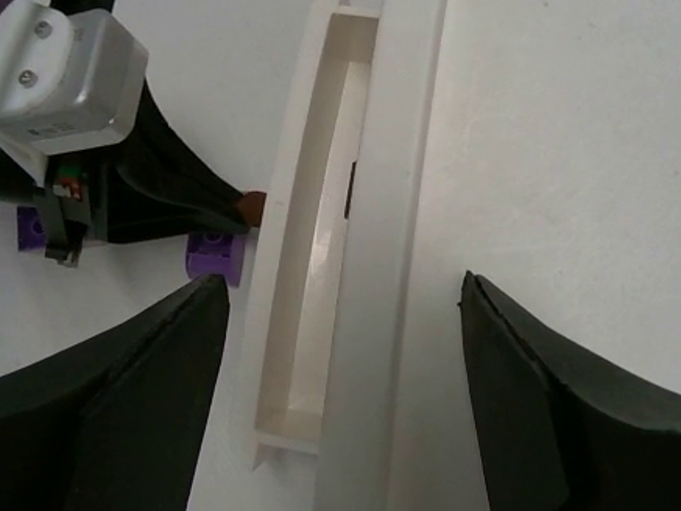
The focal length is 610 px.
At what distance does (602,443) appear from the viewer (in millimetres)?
64

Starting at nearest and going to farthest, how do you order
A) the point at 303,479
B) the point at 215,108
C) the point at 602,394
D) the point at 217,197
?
the point at 602,394 → the point at 217,197 → the point at 303,479 → the point at 215,108

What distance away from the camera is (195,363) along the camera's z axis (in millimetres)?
128

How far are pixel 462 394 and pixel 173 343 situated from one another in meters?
0.065

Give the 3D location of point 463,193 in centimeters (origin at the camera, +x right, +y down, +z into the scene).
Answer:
(2.9, -1.5, 14.3)

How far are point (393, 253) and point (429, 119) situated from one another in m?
0.033

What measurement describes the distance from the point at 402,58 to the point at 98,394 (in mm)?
99

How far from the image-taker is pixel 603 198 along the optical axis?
0.140m

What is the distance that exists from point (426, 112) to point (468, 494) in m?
0.087

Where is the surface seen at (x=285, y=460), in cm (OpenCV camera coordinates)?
(-3.4, 12.8, 39.2)

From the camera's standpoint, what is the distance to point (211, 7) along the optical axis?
429 mm

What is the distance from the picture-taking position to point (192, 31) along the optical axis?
0.430 meters

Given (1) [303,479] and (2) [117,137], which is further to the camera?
(1) [303,479]

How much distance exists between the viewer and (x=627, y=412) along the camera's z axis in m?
0.070

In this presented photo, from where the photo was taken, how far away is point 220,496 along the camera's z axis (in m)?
0.398

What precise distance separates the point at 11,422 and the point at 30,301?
410 millimetres

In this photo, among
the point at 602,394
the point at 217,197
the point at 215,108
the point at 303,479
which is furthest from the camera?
the point at 215,108

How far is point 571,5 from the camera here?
14.7cm

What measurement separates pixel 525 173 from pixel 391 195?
3.3 centimetres

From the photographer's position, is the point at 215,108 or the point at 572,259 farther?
the point at 215,108

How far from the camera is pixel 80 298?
42.6 cm

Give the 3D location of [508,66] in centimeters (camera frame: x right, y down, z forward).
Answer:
(4.2, -4.7, 14.7)

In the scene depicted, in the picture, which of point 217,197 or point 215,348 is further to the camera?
point 217,197
